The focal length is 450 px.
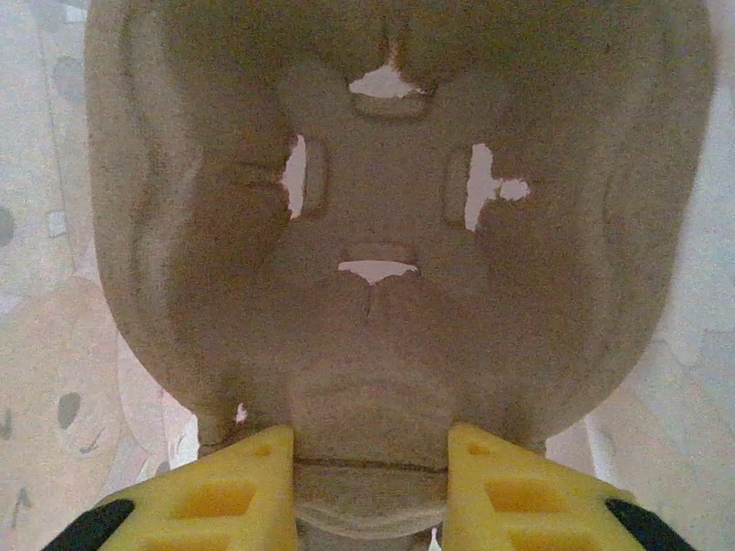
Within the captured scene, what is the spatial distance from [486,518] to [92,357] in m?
0.181

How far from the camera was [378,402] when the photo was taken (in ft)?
0.278

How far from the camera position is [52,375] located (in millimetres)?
186

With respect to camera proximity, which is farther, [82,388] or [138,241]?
[82,388]

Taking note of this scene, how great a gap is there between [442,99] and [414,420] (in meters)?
0.070

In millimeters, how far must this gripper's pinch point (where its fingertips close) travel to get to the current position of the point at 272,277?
44

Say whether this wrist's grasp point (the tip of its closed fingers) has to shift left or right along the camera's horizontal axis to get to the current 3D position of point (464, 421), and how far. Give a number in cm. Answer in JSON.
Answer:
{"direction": "right", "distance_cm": 1.9}

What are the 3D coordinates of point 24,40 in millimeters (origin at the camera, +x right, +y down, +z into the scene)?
(-111, -78, 145)

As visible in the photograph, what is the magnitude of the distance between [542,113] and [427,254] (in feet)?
0.133

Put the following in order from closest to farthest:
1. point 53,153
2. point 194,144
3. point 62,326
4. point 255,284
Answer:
point 194,144 < point 255,284 < point 53,153 < point 62,326

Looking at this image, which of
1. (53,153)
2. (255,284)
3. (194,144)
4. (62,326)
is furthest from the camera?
(62,326)

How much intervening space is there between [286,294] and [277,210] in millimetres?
19

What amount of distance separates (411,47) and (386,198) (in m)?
0.034

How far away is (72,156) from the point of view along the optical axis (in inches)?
6.20

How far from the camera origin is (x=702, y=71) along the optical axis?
6.7cm

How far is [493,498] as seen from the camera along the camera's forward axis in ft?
0.232

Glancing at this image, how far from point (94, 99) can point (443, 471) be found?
0.287ft

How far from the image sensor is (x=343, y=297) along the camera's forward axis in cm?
10.3

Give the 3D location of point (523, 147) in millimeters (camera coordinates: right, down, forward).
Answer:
(32, -27, 93)

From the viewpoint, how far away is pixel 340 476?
8.7cm

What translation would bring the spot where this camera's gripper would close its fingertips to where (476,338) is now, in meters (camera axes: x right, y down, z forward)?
(0.023, -0.023, 0.003)

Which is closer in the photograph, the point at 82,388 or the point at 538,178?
the point at 538,178

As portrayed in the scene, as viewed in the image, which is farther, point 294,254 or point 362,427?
point 294,254

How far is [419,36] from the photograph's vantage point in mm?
84

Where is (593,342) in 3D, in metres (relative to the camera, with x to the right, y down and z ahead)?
(0.042, 0.012, 0.084)

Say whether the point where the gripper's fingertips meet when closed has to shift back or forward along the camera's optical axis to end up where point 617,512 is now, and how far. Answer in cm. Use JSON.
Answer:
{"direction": "back", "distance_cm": 3.3}

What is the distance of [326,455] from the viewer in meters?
0.087
